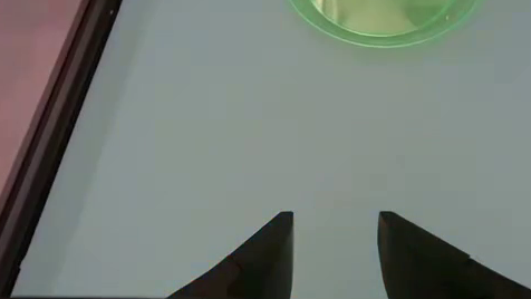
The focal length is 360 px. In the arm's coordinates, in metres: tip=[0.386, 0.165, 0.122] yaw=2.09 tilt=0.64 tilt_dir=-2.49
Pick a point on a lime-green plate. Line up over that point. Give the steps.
Lime-green plate: at (390, 2)
Spot straight below the gripper: (338, 249)
Gap right in the image ~ 0.045 m
Gap up in the image ~ 0.177 m
Image right, in the arm's axes = (cos(yaw), sin(yaw)) = (cos(2.09), sin(2.09)) = (-0.496, 0.868)
Image up, in the arm's axes = (-sin(yaw), cos(yaw)) = (-0.868, -0.496)
Move = gap right * image right + gap up * image up = 0.045 * (-0.496, 0.868) + 0.177 * (-0.868, -0.496) = (-0.176, -0.049) m
Target = tip + move = (0.386, 0.165) + (-0.176, -0.049) = (0.210, 0.116) m
Distance to move = sqrt((-0.176)**2 + (-0.049)**2) = 0.183 m
Lined up before moving (within 0.02 m)? 0.183 >= 0.02, so no
